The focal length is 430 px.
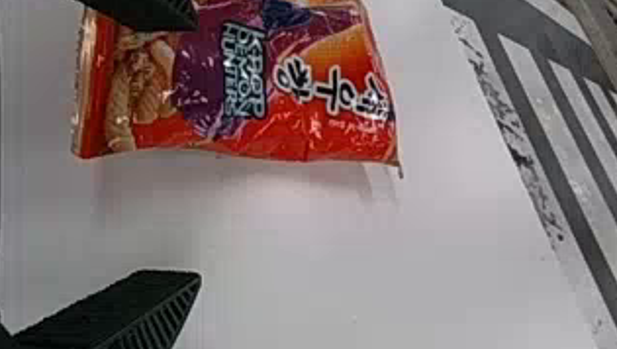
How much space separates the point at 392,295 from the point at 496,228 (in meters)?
0.174

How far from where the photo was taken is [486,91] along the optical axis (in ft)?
8.036

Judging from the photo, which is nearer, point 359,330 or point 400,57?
point 359,330

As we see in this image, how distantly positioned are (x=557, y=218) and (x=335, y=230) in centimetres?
245.2

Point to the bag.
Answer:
(312, 83)

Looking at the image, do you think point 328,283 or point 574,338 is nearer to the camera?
point 328,283

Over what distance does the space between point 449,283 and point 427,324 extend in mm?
47

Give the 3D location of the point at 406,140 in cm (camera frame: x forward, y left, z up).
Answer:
(38.5, -9.1, 3.2)

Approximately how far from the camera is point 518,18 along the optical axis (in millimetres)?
3592

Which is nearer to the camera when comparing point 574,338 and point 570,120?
point 574,338

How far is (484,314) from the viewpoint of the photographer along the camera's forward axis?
339 mm

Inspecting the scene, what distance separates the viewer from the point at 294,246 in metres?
0.268

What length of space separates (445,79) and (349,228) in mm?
273

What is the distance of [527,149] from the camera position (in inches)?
96.77

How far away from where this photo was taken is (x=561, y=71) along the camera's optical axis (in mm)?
3733

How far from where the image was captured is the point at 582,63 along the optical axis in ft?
14.729

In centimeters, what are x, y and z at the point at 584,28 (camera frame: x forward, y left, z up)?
(547.3, -388.9, 205.5)

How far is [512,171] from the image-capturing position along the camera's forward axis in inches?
18.94
